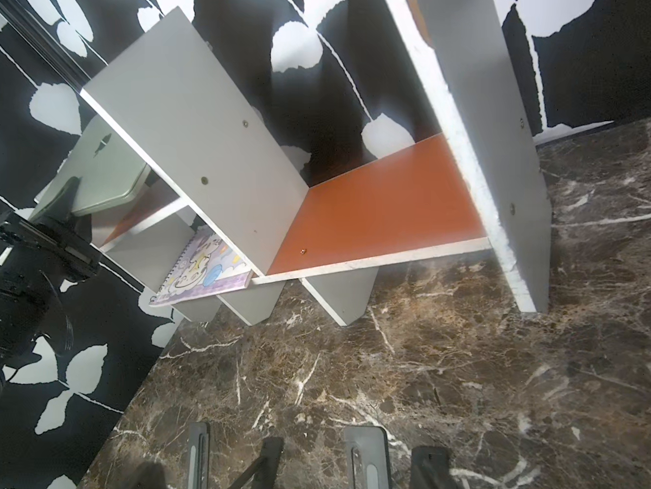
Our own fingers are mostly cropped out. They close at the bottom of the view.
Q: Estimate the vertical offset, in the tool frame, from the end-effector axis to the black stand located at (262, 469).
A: 0.259 m down
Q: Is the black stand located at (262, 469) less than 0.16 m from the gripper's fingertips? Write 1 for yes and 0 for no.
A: 0
